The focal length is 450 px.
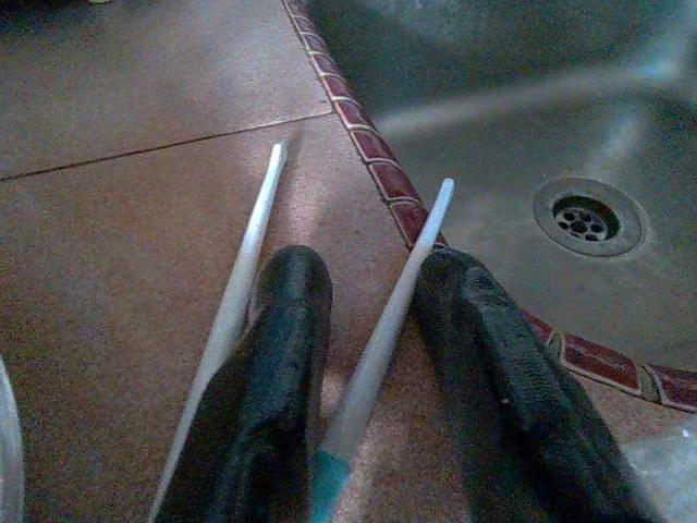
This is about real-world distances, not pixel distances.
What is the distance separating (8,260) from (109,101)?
0.08 m

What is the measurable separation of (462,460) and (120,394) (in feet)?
0.25

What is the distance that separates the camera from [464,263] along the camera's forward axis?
3.79 inches

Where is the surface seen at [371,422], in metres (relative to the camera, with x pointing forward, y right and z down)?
(0.094, 0.004, 0.034)

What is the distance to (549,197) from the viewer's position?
347 millimetres

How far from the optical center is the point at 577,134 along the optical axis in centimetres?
38.0

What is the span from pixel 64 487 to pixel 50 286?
0.186 feet

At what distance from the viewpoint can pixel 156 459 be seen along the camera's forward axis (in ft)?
0.30

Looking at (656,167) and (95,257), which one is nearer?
(95,257)

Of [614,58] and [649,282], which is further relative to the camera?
[614,58]

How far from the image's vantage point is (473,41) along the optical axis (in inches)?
13.59

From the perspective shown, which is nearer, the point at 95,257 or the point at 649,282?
the point at 95,257

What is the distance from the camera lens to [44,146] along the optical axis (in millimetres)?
158

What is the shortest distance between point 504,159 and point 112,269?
0.32m

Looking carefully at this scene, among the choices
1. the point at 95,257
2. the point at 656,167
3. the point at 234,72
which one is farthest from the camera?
the point at 656,167

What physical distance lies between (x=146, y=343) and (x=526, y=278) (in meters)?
0.27

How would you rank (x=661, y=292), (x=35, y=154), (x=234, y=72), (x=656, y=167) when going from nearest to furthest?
(x=35, y=154) < (x=234, y=72) < (x=661, y=292) < (x=656, y=167)

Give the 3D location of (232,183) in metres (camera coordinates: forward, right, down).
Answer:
(0.143, -0.039, -0.026)

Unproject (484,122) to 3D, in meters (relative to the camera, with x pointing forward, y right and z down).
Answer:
(0.384, 0.115, -0.125)

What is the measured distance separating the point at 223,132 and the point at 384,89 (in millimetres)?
223

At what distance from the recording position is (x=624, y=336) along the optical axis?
289mm

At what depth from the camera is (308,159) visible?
0.15 metres

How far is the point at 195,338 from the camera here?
0.358ft
